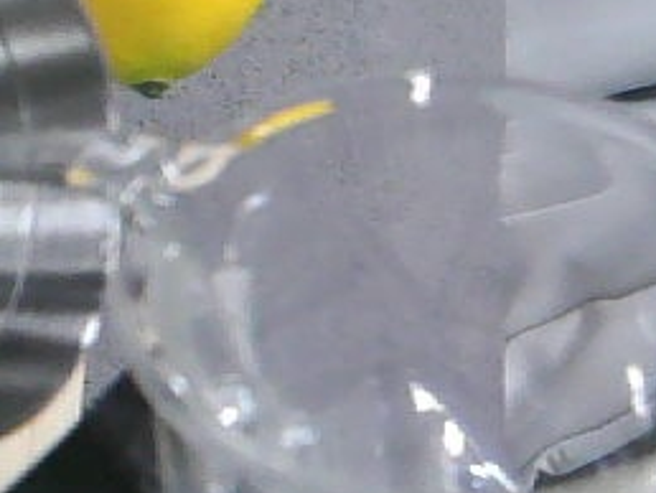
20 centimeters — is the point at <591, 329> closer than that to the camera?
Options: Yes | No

Yes

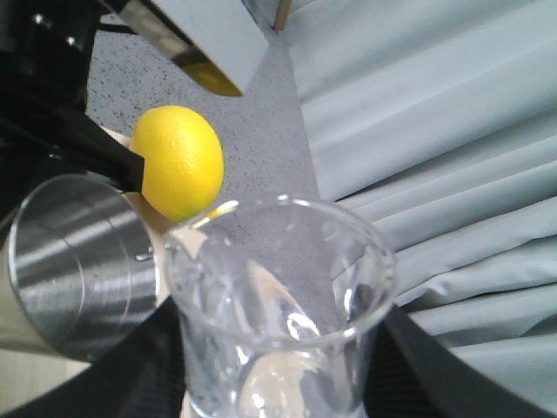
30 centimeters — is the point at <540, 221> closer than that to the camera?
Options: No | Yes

No

